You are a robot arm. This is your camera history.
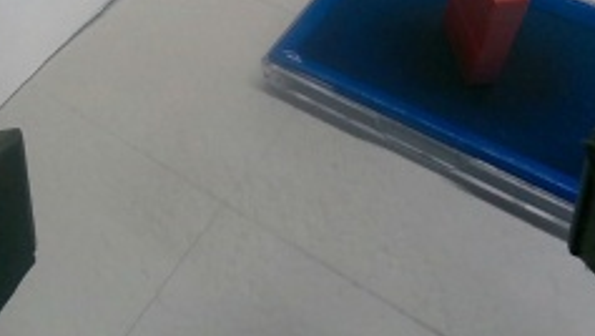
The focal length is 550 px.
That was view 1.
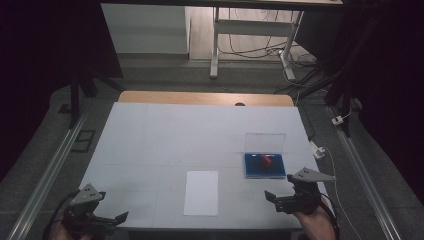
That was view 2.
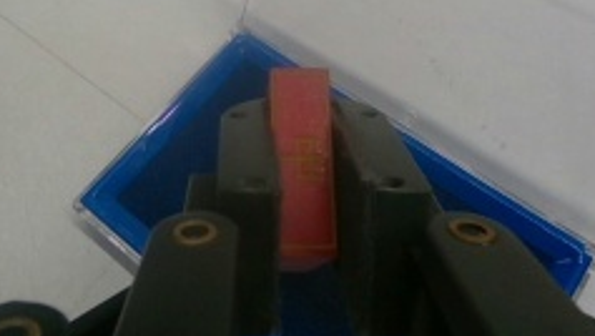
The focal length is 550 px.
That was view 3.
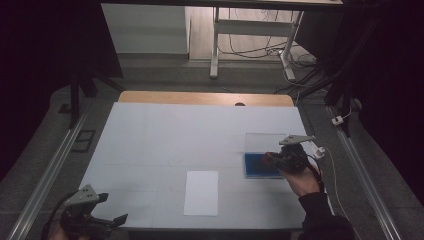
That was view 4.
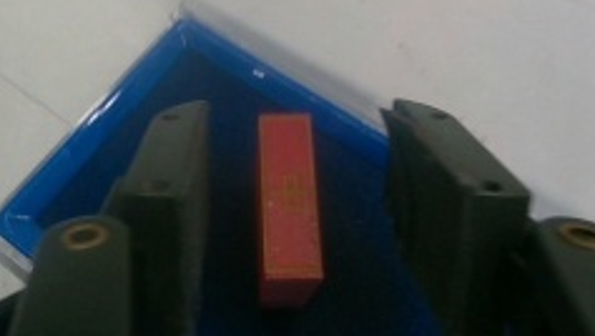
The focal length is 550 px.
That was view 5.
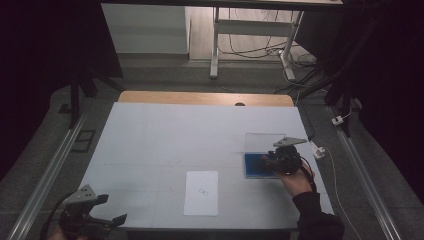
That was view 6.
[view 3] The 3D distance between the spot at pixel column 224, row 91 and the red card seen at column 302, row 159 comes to 10 cm.
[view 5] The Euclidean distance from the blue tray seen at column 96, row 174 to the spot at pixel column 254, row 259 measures 5 cm.
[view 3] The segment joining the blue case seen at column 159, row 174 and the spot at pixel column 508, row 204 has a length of 11 cm.
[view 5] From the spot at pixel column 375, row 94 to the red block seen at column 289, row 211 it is 8 cm.
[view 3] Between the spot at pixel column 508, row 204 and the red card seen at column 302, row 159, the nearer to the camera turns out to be the red card seen at column 302, row 159.
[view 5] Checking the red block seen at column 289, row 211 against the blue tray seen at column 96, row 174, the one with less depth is the red block.
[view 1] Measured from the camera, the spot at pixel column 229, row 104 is 22 cm away.
